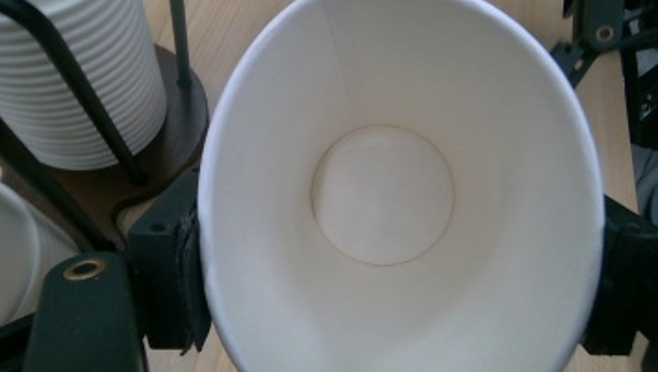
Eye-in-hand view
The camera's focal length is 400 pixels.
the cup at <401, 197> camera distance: 12.8 cm
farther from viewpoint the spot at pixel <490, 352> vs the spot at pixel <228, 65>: The spot at pixel <228, 65>
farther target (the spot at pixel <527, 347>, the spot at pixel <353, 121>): The spot at pixel <353, 121>
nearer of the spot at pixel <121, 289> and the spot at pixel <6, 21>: The spot at pixel <121, 289>
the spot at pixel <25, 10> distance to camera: 10.4 cm
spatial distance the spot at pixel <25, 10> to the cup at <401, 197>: 11.6 cm
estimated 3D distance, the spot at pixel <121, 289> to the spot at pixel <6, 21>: 10.8 cm
